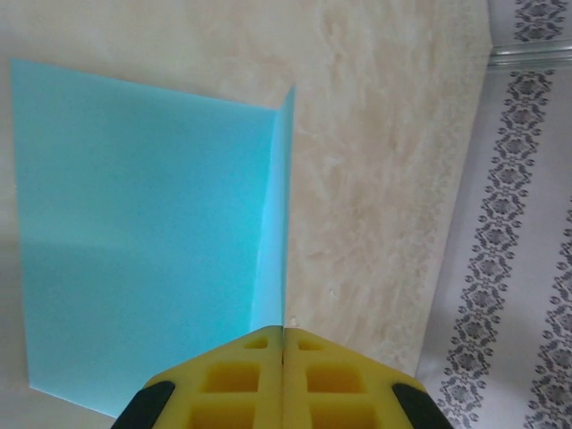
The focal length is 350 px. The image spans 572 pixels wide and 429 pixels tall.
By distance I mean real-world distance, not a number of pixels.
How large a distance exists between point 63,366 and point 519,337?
0.71 meters

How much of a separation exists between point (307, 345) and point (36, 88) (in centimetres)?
9.8

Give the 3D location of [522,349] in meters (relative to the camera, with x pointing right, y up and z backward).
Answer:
(0.418, -0.228, -0.599)

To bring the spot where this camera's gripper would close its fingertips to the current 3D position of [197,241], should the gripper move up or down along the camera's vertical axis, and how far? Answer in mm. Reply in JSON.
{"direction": "up", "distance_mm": 24}

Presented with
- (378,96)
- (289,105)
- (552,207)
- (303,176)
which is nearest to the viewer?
(289,105)

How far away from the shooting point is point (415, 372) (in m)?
0.63

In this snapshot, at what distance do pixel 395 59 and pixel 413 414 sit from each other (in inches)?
11.79

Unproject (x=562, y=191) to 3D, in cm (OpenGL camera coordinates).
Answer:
(49.7, 4.5, -61.1)

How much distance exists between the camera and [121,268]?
120 millimetres

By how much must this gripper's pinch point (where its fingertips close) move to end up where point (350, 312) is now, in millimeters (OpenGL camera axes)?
(62, -50, -220)

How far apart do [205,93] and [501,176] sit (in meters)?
0.70

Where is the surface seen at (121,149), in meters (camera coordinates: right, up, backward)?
(-0.052, 0.022, -0.114)

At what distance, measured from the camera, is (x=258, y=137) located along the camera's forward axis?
0.16 metres

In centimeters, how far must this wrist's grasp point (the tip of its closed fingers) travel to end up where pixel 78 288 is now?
6.8

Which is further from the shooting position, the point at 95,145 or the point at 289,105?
the point at 289,105

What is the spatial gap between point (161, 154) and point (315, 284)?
0.514 feet

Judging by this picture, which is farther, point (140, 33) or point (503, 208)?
point (503, 208)

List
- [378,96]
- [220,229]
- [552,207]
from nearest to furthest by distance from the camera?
1. [220,229]
2. [378,96]
3. [552,207]

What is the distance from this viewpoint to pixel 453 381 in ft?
2.12

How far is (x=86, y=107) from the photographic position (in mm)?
104

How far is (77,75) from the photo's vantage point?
102 millimetres

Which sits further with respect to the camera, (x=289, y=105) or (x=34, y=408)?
(x=289, y=105)

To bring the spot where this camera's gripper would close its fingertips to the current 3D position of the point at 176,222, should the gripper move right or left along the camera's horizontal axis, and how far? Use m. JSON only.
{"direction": "left", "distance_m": 0.040}

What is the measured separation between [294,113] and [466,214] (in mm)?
613

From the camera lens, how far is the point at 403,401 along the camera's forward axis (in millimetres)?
58

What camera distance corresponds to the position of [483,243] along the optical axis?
2.166 feet

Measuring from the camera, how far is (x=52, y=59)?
0.316ft
